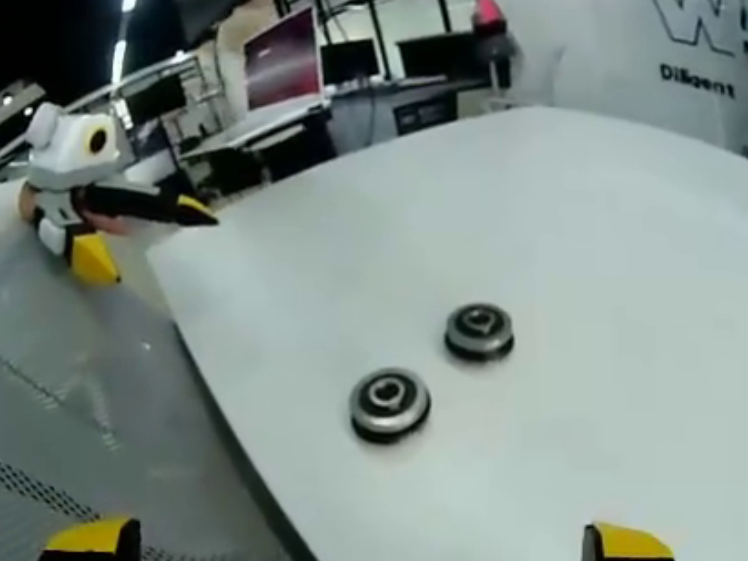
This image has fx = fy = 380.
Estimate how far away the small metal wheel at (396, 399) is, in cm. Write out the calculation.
True size: about 4.3 cm
Edge pixels: (351, 423), (424, 386)
Size in the image = sqrt((424 - 351)^2 + (423 - 386)^2) = 82 px
Depth = focal length * true size / size in the image = 380 * 4.3 / 82 = 19.9 cm
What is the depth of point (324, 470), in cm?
19.5
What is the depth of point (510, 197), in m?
0.413
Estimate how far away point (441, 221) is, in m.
0.390
